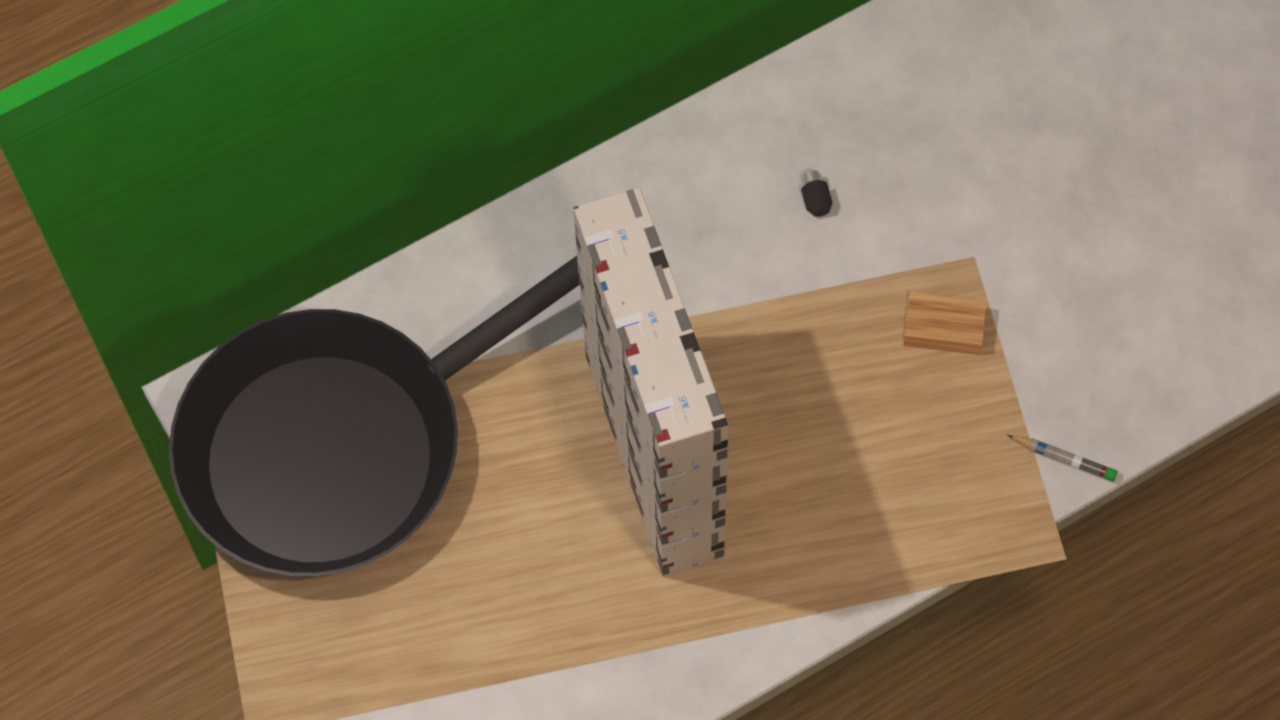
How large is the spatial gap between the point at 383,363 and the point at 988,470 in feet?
1.704

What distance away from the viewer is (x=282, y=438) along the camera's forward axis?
2352 millimetres

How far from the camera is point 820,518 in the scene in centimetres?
231.9

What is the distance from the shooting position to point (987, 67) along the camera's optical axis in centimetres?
249.2

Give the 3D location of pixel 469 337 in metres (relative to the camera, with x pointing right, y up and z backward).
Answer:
(-0.143, 0.019, -2.336)

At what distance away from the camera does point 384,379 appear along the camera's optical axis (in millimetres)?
2373

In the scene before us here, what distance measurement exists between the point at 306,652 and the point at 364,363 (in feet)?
0.850

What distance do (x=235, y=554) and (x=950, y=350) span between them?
2.057 ft

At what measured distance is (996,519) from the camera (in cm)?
231.6

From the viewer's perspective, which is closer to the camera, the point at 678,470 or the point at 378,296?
the point at 678,470

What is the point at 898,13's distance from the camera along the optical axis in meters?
2.516

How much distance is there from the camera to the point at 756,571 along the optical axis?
230.1 cm

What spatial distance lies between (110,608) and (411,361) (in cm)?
96.6

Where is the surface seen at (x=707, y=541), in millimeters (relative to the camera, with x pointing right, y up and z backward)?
(55, -147, -2257)

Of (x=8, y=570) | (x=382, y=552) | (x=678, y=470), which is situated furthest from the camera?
(x=8, y=570)

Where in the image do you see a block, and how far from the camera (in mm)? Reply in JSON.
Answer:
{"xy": [944, 323], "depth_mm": 2366}

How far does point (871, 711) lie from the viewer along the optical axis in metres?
3.112

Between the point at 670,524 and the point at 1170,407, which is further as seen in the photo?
the point at 1170,407

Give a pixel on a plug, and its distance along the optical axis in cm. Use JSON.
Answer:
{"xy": [816, 194], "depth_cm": 241.6}
